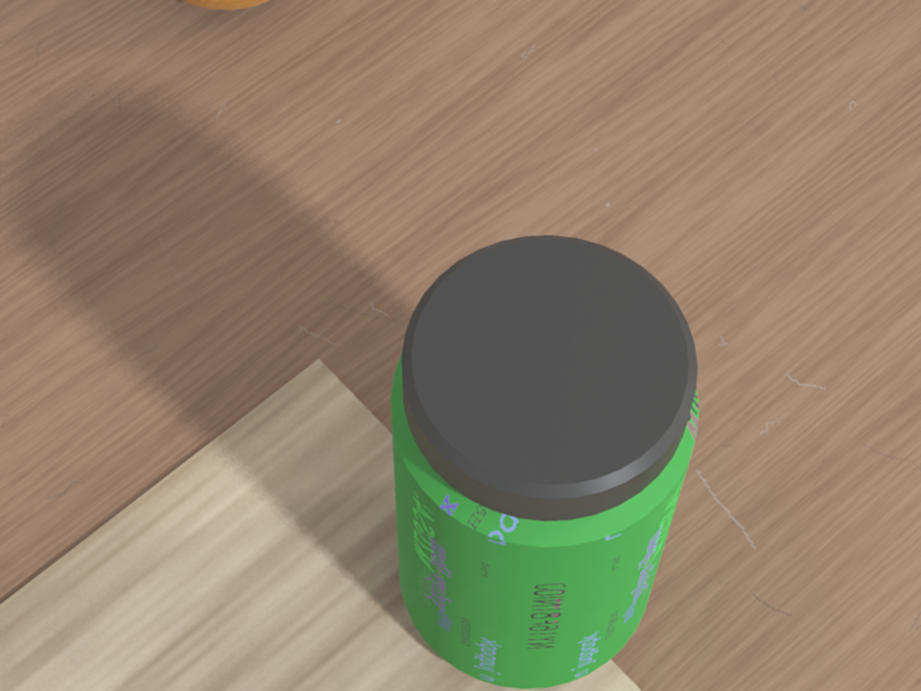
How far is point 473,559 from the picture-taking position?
372 millimetres

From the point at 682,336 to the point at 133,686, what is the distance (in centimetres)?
17.2

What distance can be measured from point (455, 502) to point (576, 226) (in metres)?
0.165

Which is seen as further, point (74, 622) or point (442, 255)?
point (442, 255)

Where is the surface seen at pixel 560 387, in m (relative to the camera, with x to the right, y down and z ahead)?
(0.019, 0.008, 0.350)

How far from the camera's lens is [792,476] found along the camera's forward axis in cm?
47.3

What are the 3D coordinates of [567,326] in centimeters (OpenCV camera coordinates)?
(2.1, -0.4, 35.6)

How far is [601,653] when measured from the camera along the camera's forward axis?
0.430 meters

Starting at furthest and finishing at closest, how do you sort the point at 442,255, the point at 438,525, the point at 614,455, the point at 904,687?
the point at 442,255, the point at 904,687, the point at 438,525, the point at 614,455

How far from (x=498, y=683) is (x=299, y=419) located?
3.51 inches

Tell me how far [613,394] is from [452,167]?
0.180m

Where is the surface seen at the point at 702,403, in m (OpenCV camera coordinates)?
(0.064, 0.015, 0.483)

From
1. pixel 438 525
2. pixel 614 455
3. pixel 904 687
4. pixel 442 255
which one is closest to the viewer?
pixel 614 455

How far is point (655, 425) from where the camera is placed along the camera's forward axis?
0.347 metres

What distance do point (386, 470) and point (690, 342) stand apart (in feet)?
0.443

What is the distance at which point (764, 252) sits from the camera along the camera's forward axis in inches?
19.85

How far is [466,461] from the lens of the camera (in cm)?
34.3

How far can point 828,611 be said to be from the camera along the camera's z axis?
1.496 ft

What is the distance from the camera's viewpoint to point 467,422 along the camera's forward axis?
1.137 feet

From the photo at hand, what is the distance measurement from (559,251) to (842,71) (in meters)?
0.201

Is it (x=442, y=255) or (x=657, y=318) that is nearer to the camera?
(x=657, y=318)

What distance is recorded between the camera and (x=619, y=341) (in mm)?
355
